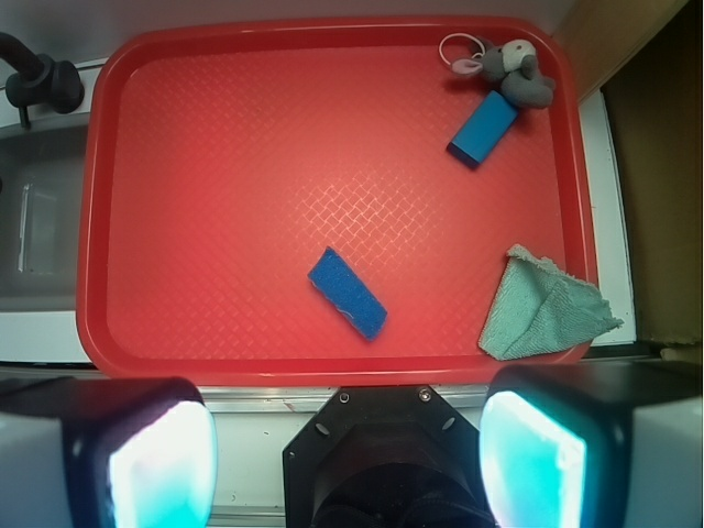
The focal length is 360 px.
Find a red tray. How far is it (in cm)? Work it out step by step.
Pixel: (331, 33)
Edge pixels: (83, 206), (588, 198)
Apparent span = sqrt((588 - 83)**2 + (206 - 198)**2) = 505 px
Physical span ~ 43.4 cm
Depth = focal length * physical span / apparent span = 360 * 43.4 / 505 = 30.9 cm
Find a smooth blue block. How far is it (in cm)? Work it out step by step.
Pixel: (482, 129)
Edge pixels: (469, 118), (499, 141)
Apparent span = sqrt((499 - 469)**2 + (141 - 118)**2) = 38 px
Physical span ~ 3.3 cm
Depth = focal length * physical span / apparent span = 360 * 3.3 / 38 = 31.3 cm
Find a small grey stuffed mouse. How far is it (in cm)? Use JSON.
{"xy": [512, 72], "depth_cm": 30.1}
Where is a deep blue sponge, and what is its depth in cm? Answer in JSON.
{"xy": [347, 293], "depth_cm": 29.4}
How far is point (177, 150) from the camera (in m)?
0.323
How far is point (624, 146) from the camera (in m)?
0.310
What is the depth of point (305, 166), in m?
0.319
